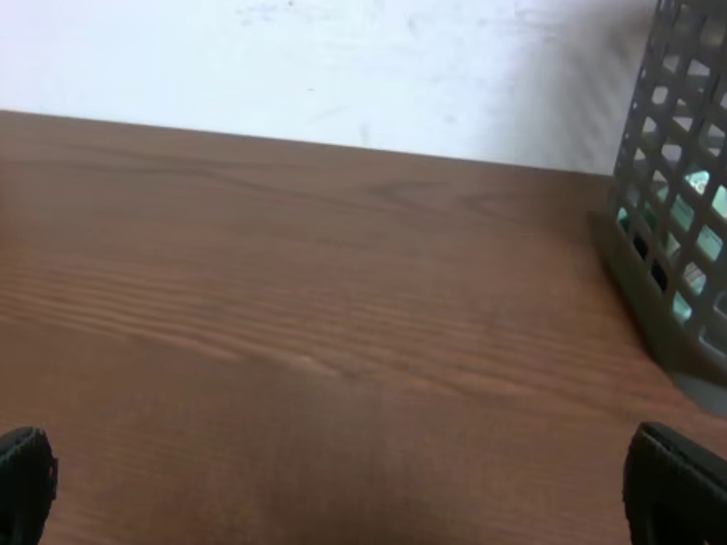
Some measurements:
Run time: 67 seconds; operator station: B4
How far off is pixel (439, 465) from whoever took this picture in cm? Format: JSON
Answer:
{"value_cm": 28.3}
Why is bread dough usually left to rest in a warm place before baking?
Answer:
It is left so that the yeast can make gas and the dough can rise.
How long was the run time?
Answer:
The run time was 67 seconds.
Ranking pixel (264, 277) and the white wall at (320, 56) by distance from the camera, which comes out farther? Format: JSON
Answer:
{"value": "white wall at (320, 56)"}
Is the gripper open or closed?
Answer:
The gripper is open.
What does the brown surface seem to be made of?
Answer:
It seems to be made of wood, or something with a wood-grain finish.
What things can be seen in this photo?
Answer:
A brown surface, a pale wall, a grey basket with holes, and two dark gripper fingers.
